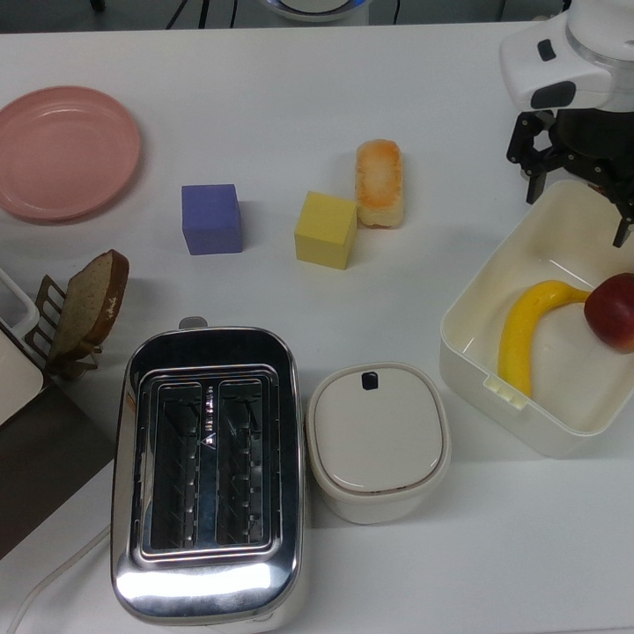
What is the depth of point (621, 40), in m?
0.53
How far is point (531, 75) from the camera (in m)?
0.57
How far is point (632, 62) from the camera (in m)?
0.54
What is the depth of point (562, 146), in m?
0.68
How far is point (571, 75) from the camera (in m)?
0.56
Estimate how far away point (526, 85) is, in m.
0.56
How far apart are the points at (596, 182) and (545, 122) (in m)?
0.07
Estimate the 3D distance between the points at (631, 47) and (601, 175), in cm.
14.2
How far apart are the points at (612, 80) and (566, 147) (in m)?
0.12
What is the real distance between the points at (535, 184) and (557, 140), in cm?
6.5
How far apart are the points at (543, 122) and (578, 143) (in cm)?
6.3
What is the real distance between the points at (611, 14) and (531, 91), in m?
0.07
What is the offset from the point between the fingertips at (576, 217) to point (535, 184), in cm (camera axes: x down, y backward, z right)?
-3.0, 1.2, -4.1
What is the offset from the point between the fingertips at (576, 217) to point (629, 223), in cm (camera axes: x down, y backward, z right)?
1.1, 4.7, 3.5
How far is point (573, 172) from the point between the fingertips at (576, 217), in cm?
6.6
